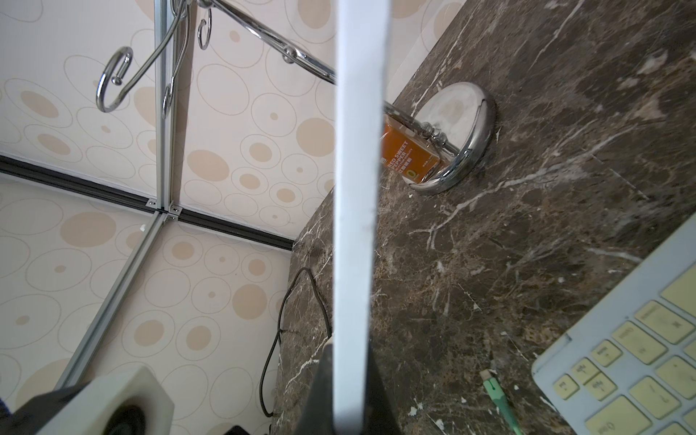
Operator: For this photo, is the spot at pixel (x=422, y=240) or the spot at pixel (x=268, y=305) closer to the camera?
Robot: The spot at pixel (x=422, y=240).
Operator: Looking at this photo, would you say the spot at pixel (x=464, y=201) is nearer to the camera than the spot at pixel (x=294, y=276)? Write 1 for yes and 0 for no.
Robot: 1
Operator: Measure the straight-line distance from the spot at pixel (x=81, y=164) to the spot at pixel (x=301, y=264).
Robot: 63.9cm.
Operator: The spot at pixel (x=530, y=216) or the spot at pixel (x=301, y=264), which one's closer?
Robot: The spot at pixel (x=530, y=216).
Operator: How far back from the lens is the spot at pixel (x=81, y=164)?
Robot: 64.8cm.
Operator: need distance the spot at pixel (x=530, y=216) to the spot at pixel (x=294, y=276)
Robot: 66.7cm.
